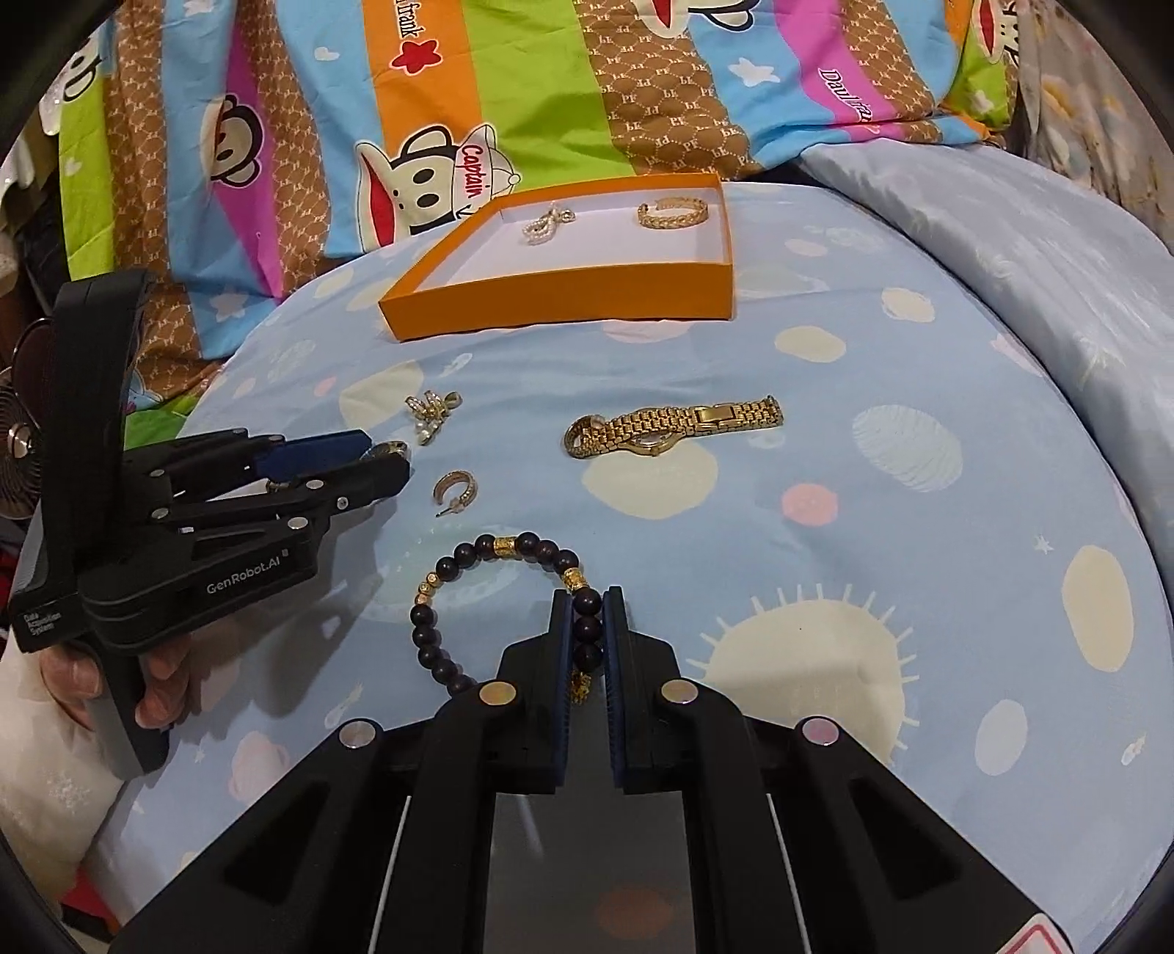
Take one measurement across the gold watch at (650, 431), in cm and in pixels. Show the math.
True size ≈ 8.7 cm
Edge pixels: (563, 440), (784, 419)
Size in pixels = √((784 - 563)² + (440 - 419)²) = 222 px
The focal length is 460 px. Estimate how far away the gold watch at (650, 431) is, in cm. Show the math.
Distance = focal length · true size / size in pixels = 460 · 8.7 / 222 = 18.0 cm
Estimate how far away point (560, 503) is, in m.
0.161
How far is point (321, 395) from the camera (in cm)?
25.1
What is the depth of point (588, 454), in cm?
17.2
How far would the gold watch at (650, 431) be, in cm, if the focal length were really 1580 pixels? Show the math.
Distance = focal length · true size / size in pixels = 1580 · 8.7 / 222 = 61.9 cm
